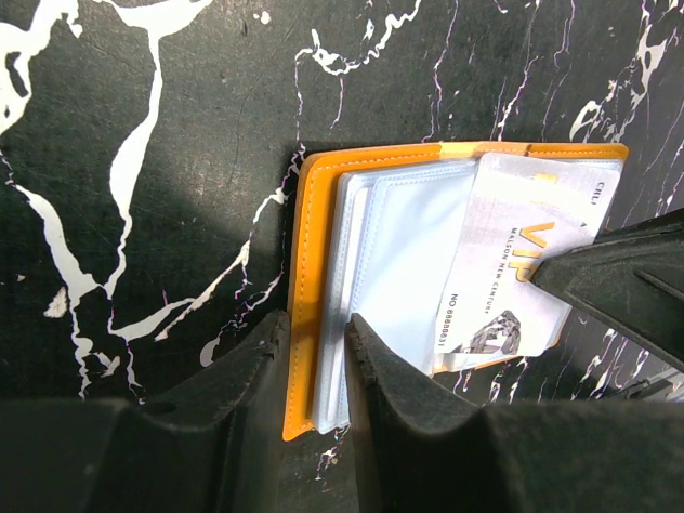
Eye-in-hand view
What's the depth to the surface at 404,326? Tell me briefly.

In camera coordinates, the surface at 404,326 has a depth of 16.9 cm.

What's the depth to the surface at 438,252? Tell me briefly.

In camera coordinates, the surface at 438,252 has a depth of 16.4 cm.

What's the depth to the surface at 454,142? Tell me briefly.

In camera coordinates, the surface at 454,142 has a depth of 16.6 cm.

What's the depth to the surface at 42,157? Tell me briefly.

In camera coordinates, the surface at 42,157 has a depth of 9.3 cm.

